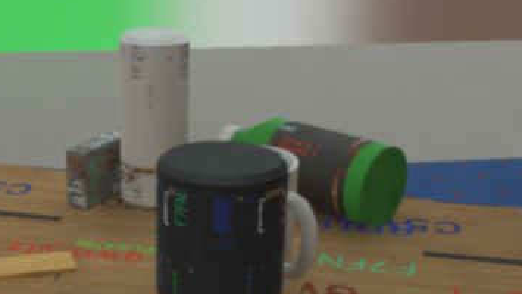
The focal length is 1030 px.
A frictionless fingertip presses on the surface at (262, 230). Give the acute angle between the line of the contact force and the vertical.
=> About 90°
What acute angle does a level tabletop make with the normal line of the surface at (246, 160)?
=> About 90°
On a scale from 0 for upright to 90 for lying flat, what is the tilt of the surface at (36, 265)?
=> About 88°
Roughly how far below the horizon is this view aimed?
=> About 17°
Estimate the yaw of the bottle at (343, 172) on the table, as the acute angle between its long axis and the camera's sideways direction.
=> About 40°
